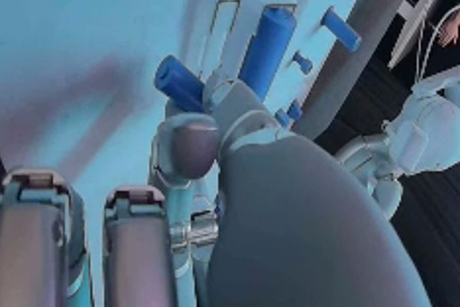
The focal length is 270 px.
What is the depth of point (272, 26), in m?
0.15
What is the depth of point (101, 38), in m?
0.10
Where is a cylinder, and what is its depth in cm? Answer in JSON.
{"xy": [266, 54], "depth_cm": 16.7}
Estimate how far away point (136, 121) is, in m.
0.15
